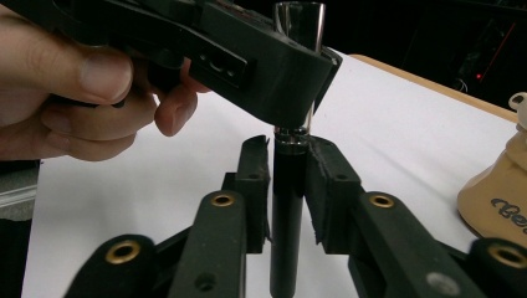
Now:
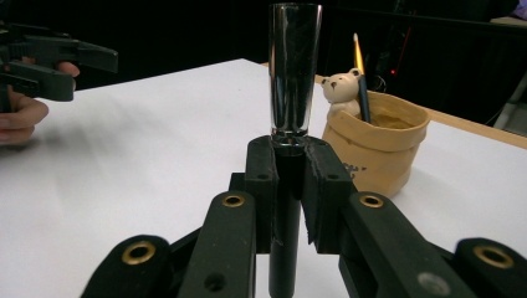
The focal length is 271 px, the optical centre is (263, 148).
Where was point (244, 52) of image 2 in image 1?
hidden
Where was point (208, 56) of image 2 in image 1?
hidden
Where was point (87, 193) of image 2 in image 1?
[176, 194]
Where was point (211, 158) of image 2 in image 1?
hidden
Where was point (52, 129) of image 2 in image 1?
hidden
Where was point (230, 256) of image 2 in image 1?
on the gripper
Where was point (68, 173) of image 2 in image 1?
[154, 164]
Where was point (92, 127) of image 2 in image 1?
hidden
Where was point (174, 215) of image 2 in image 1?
hidden
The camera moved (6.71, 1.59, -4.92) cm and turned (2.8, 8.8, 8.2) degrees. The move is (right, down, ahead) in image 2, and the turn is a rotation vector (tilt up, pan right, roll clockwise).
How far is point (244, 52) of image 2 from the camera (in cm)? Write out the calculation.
Match in image 1: hidden, so can't triangulate
Estimated depth ≈ 144.3 cm
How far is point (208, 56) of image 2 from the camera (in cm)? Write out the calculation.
Match in image 1: hidden, so can't triangulate
Estimated depth ≈ 129.7 cm
